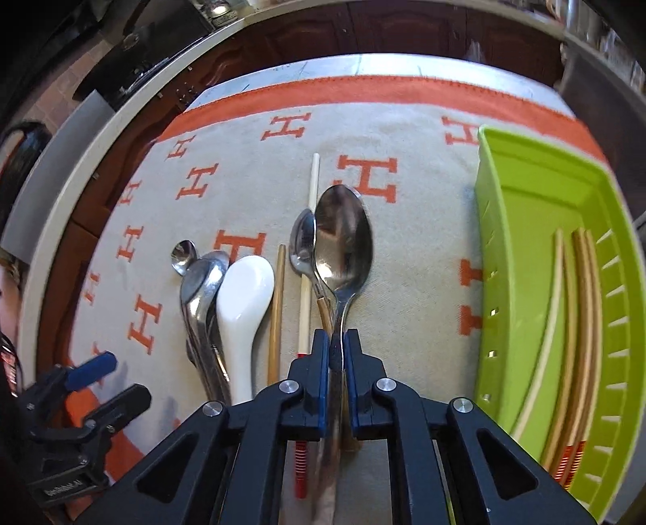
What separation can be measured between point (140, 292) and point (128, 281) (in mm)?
34

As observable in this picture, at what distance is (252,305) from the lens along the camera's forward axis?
0.13 meters

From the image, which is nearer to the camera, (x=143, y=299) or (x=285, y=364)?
(x=285, y=364)

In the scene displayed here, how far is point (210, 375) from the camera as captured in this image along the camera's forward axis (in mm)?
126

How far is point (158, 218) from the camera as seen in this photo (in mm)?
212

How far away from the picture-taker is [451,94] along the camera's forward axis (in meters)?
0.19

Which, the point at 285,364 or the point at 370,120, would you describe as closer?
the point at 285,364

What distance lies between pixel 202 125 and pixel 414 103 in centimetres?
28.2

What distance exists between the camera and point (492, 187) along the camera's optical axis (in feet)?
0.33

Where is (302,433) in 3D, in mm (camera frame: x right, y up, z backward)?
(-10, -48, -65)

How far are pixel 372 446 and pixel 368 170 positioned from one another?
7.04 inches

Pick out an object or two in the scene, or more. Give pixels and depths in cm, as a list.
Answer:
- small spoon (302, 242): 14.8 cm
- brown chopstick (276, 306): 14.4 cm
- pale chopstick (313, 182): 17.4 cm
- white spoon (244, 306): 13.1 cm
- green tray (524, 194): 13.5 cm
- big spoon (343, 238): 13.3 cm

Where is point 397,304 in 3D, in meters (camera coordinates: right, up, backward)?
(0.035, -0.015, -0.133)

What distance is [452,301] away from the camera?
0.13 m

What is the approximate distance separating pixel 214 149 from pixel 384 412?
0.952 feet

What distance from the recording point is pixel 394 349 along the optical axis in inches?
4.91

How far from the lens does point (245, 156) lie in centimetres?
20.8

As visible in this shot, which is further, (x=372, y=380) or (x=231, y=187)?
(x=231, y=187)
